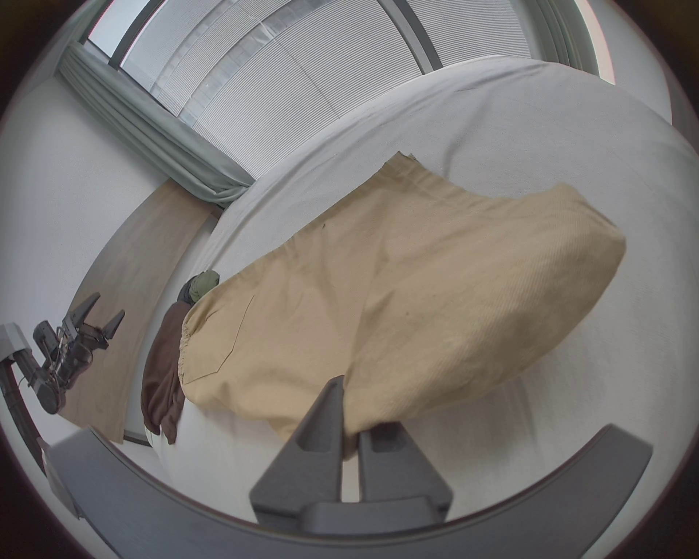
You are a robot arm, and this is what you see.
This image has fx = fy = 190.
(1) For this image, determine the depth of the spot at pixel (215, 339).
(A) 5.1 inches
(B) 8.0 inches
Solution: (B)
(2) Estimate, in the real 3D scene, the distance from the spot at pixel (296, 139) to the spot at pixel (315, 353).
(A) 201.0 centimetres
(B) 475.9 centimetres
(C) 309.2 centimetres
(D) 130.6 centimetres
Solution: (D)
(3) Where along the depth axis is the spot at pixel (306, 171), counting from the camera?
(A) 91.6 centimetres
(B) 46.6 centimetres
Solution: (B)
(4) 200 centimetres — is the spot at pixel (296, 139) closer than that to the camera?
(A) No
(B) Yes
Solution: (B)
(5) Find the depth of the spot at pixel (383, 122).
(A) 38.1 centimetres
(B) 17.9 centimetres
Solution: (A)
